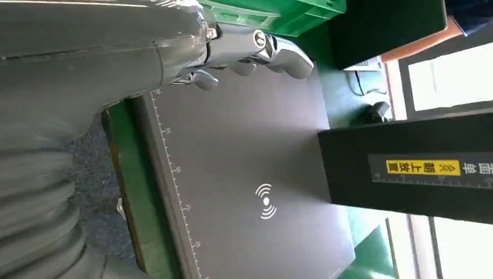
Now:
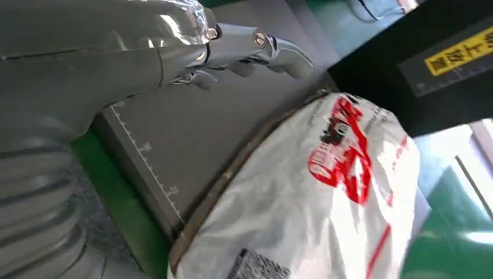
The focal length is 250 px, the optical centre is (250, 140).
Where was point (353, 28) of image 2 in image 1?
[345, 98]
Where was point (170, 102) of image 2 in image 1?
[202, 136]
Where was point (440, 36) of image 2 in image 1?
[400, 150]
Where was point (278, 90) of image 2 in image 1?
[279, 142]
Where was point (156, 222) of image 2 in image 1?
[166, 226]
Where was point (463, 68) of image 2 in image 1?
[406, 176]
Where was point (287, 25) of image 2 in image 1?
[300, 89]
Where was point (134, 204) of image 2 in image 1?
[152, 208]
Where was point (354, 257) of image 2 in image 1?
out of view
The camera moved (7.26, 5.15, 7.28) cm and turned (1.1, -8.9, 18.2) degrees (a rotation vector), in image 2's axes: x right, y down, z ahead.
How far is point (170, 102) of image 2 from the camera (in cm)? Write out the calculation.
Same point in image 1: (202, 136)
Lens distortion: small
Corrected for the turn = (202, 136) rotated by (-1.1, 8.9, -18.2) degrees = (243, 150)
Shift in x = 243 - 170 = 73 px
Pixels from centre = 243 - 250 = -7 px
Depth = (focal length * move right - pixels from centre * move ahead) / shift = (250 * 7.26 - (-7) * 7.28) / 73 = (1815 - (-50.96)) / 73 = 1865.96 / 73 = 25.6 cm
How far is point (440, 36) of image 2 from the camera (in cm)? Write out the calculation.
Same point in image 1: (400, 150)
Lens distortion: small
Corrected for the turn = (400, 150) rotated by (-1.1, 8.9, -18.2) degrees = (454, 97)
Shift in y = 97 - 36 = 61 px
Pixels from centre = 97 - 140 = -43 px
Depth = (focal length * move down - pixels from centre * move ahead) / shift = (250 * 5.15 - (-43) * 7.28) / 61 = (1287.5 - (-313.04)) / 61 = 1600.54 / 61 = 26.2 cm
